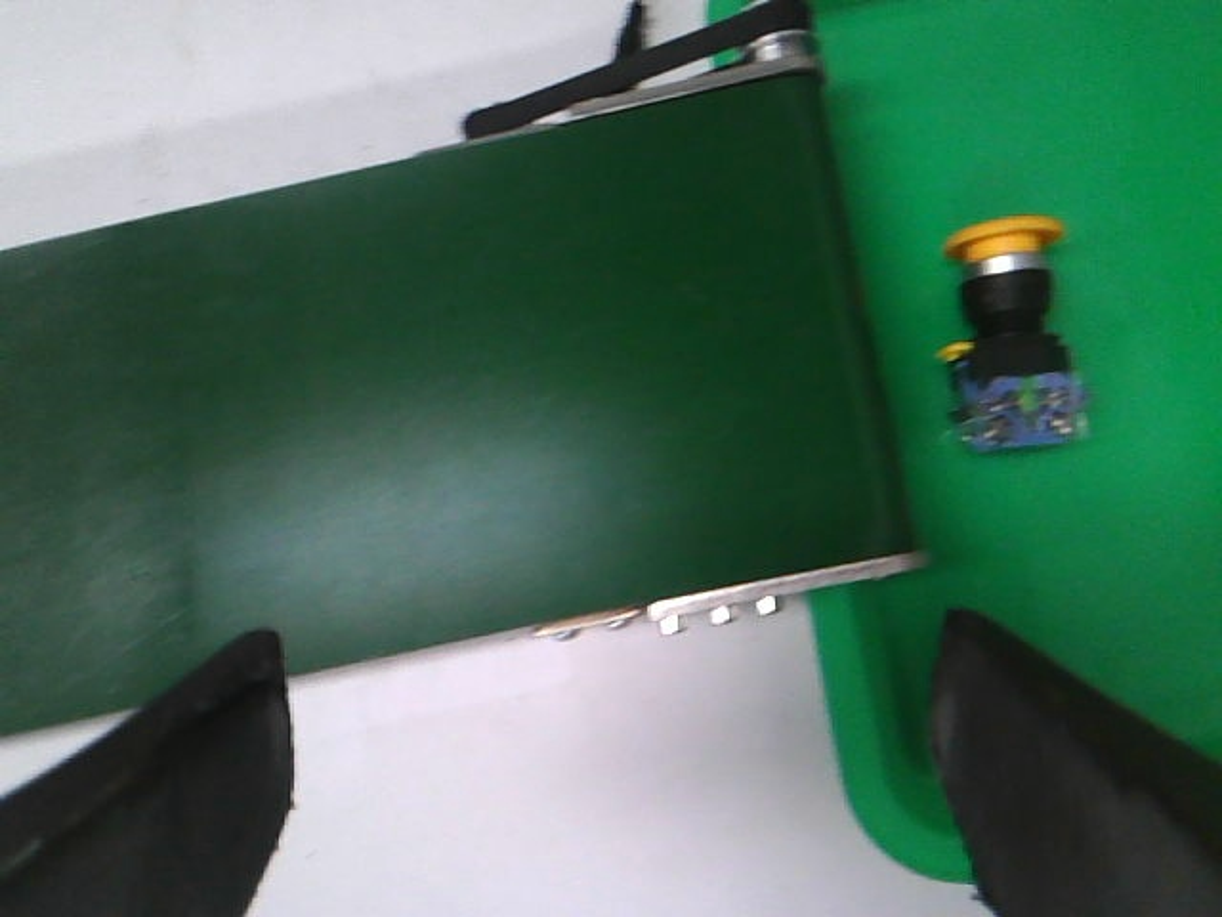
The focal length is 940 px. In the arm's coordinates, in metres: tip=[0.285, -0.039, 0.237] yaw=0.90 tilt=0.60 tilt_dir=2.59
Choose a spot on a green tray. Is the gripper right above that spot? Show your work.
Green tray: at (1072, 109)
Where the gripper would land: (679, 671)
Gap right in the image ≈ 0.153 m
Gap up in the image ≈ 0.201 m
Image right, in the arm's axes = (cos(yaw), sin(yaw)) = (cos(0.90), sin(0.90)) = (0.622, 0.783)
Image up, in the arm's axes = (-sin(yaw), cos(yaw)) = (-0.783, 0.622)
Move = gap right × image right + gap up × image up = 0.153 × (0.622, 0.783) + 0.201 × (-0.783, 0.622) = (-0.062, 0.245) m
New position = tip + move = (0.285, -0.039) + (-0.062, 0.245) = (0.223, 0.206) m
Length of the move = √((-0.062)² + 0.245²) = 0.253 m
Lined up (within 0.02 m)? 0.253 ≥ 0.02, so no
